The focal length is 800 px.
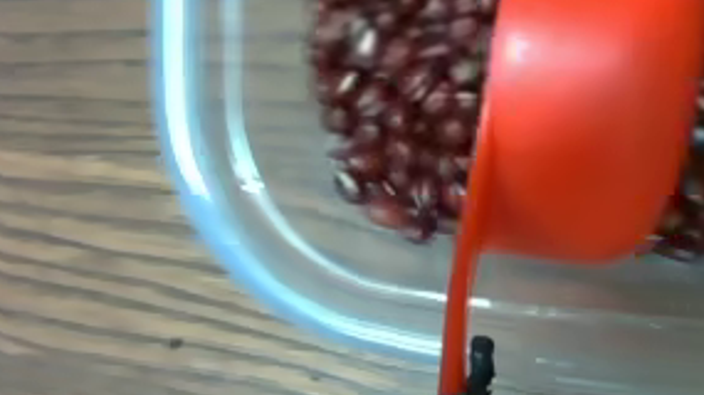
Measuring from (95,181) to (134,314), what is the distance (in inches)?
1.42

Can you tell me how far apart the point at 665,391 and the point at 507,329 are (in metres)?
0.039

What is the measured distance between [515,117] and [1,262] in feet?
0.552

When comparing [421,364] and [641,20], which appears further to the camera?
[421,364]

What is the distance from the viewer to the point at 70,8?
8.56 inches

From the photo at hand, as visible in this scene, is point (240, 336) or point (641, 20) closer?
point (641, 20)

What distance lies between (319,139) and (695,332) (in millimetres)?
99

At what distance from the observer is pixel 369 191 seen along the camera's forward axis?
0.154 meters

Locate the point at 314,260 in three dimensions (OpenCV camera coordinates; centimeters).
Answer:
(-0.8, 1.5, 20.1)

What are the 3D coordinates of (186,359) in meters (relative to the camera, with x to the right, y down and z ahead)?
(-0.041, 0.042, 0.215)

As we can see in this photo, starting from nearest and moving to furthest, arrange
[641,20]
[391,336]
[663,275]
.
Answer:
[641,20] < [663,275] < [391,336]

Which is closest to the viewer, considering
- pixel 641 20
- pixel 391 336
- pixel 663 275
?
pixel 641 20

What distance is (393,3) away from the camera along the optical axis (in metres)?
0.149

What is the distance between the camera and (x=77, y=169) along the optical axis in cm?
22.0

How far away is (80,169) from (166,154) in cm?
2.5

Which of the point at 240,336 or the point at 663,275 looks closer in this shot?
the point at 663,275

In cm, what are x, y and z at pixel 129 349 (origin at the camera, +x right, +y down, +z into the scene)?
(-5.7, 4.0, 22.0)

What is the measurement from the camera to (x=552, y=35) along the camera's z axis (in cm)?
11.0

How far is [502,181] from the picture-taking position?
115 mm

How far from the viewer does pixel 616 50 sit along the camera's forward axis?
0.356 ft

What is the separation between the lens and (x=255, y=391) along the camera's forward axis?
8.23 inches

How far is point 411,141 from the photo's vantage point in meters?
0.151

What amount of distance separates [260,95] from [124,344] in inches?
2.97
